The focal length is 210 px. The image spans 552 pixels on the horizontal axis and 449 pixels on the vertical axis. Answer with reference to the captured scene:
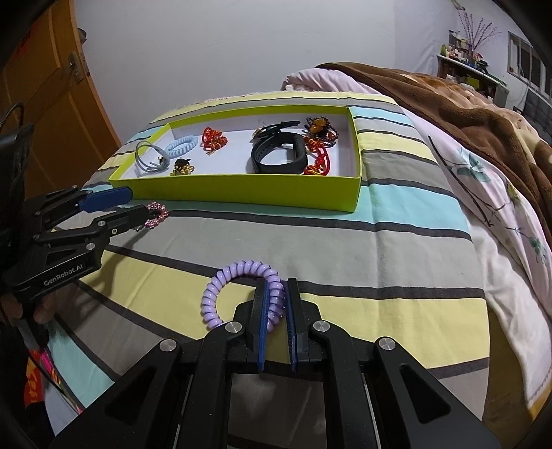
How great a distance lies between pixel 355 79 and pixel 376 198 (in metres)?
0.542

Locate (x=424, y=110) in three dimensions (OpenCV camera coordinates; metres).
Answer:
(0.397, -0.321, 0.388)

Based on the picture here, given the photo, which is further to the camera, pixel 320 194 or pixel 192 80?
pixel 192 80

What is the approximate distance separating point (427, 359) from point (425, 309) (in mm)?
32

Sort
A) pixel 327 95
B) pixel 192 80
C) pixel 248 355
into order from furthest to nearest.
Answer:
pixel 192 80 → pixel 327 95 → pixel 248 355

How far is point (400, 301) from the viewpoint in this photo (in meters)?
0.109

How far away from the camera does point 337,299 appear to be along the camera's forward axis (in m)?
0.119

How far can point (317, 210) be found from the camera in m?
0.164

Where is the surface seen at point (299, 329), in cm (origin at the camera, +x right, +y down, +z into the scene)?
(1.0, 3.7, 7.5)

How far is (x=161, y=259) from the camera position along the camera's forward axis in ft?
0.512

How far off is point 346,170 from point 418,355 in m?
0.167

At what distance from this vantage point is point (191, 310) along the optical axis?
126mm

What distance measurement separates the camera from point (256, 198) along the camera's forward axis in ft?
0.553

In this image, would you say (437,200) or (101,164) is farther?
(101,164)

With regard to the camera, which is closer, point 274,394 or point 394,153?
point 274,394

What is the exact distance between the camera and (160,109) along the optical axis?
3.395 feet

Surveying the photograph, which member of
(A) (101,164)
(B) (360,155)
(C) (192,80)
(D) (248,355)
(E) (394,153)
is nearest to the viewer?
(D) (248,355)

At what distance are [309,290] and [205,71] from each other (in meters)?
1.363

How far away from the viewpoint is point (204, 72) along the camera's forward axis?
0.955 metres

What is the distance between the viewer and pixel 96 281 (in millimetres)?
150

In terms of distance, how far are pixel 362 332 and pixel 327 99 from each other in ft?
1.251

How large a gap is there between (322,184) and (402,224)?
71 mm

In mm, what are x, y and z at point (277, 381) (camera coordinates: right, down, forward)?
(1, 80, 94)
